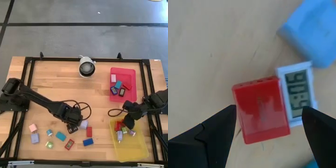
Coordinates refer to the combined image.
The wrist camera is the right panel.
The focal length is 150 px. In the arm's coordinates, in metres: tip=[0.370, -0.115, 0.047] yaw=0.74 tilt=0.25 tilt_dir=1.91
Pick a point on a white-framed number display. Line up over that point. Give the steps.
White-framed number display: at (298, 94)
Where the gripper would land: (263, 103)
Gap right in the image: about 0.037 m
Gap up in the image: about 0.005 m
Image right, in the arm's axes = (cos(yaw), sin(yaw)) = (cos(0.74), sin(0.74)) = (0.738, 0.674)
Image up, in the arm's axes = (-sin(yaw), cos(yaw)) = (-0.674, 0.738)
Move = gap right * image right + gap up * image up = 0.037 * (0.738, 0.674) + 0.005 * (-0.674, 0.738) = (0.024, 0.029) m
New position = tip + move = (0.370, -0.115) + (0.024, 0.029) = (0.394, -0.086) m
Distance to move = sqrt(0.024^2 + 0.029^2) = 0.038 m
Lined up before the move (within 0.02 m)? 0.038 >= 0.02, so no
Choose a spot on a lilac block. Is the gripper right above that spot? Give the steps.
Lilac block: at (319, 30)
Where the gripper would land: (263, 103)
Gap right in the image: about 0.047 m
Gap up in the image: about 0.064 m
Image right, in the arm's axes = (cos(yaw), sin(yaw)) = (cos(0.74), sin(0.74)) = (0.738, 0.674)
Image up, in the arm's axes = (-sin(yaw), cos(yaw)) = (-0.674, 0.738)
Move = gap right * image right + gap up * image up = 0.047 * (0.738, 0.674) + 0.064 * (-0.674, 0.738) = (-0.008, 0.079) m
New position = tip + move = (0.370, -0.115) + (-0.008, 0.079) = (0.362, -0.036) m
Distance to move = sqrt((-0.008)^2 + 0.079^2) = 0.079 m
Lined up (within 0.02 m)? 0.079 >= 0.02, so no
